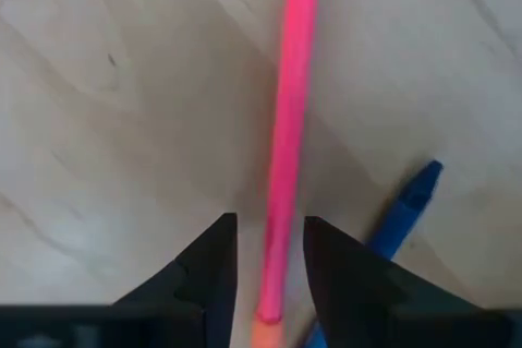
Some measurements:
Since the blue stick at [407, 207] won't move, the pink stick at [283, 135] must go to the right in the image to meet it.
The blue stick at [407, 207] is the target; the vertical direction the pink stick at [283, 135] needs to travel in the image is down.
